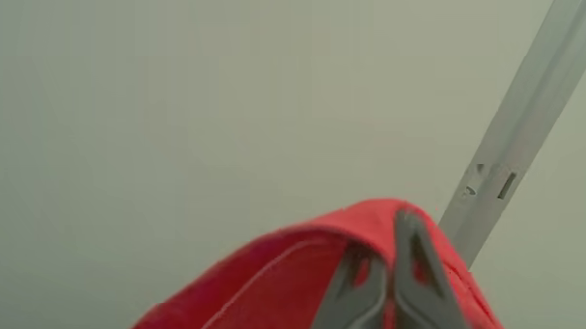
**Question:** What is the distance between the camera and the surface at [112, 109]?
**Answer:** about 440 mm

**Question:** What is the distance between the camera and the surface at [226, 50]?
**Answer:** about 427 mm

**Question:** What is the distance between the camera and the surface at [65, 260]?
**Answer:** about 496 mm

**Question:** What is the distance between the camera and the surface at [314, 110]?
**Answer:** about 458 mm

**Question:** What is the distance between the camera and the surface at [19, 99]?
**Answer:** about 430 mm

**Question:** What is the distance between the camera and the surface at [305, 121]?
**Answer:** about 461 mm

